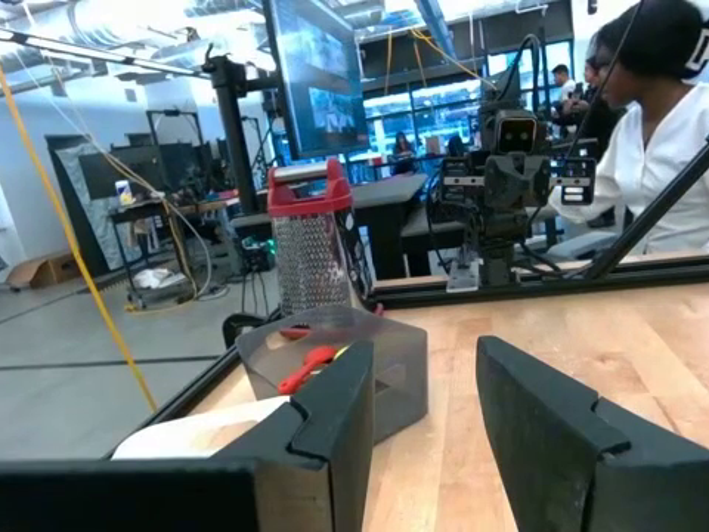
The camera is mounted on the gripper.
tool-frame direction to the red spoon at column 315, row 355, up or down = down
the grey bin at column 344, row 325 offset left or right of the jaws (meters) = 0.047 left
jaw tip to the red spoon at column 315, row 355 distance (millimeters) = 437
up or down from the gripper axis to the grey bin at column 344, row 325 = down
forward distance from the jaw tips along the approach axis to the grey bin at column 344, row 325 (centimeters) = 39.4
